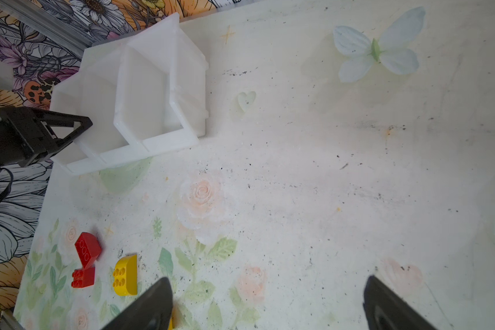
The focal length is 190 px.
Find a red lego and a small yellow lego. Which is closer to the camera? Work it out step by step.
Red lego: pixel (88, 246), depth ≈ 38.2 cm
Small yellow lego: pixel (124, 274), depth ≈ 33.5 cm
Compare the depths: 33.5 < 38.2
Answer: small yellow lego
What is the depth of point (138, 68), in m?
0.346
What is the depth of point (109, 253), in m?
0.389
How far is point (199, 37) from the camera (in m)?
0.383
